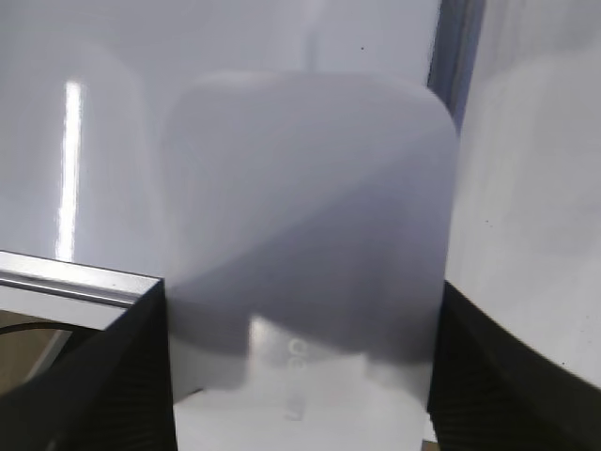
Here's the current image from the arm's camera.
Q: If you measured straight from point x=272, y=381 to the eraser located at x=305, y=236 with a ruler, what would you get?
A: Looks like 3.4 cm.
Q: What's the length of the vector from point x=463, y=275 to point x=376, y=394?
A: 14.0 cm
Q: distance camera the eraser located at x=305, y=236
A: That's 9.9 cm.
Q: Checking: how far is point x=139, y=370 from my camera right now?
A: That's 8.6 cm.
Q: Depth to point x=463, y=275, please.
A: It's roughly 22.9 cm from the lens.
